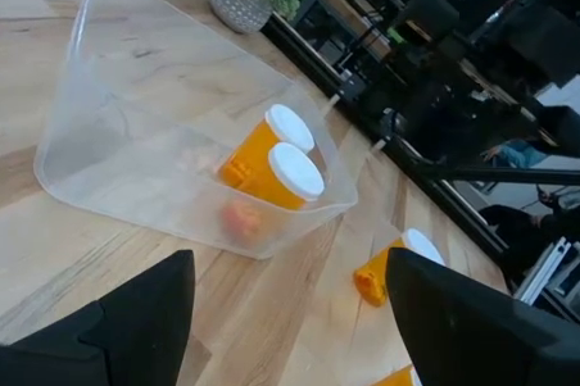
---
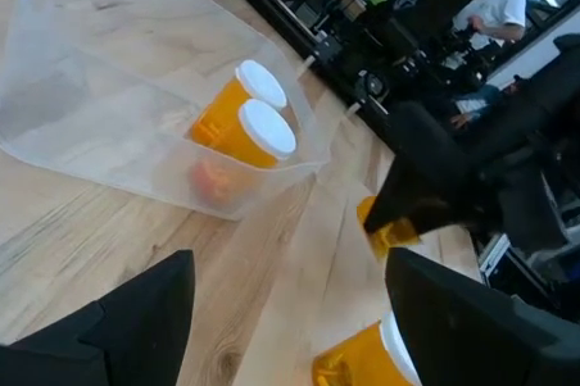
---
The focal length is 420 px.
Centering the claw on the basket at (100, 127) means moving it 3.5 inches left and 0.6 inches up.
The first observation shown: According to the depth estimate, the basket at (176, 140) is 13.1 inches from the camera.
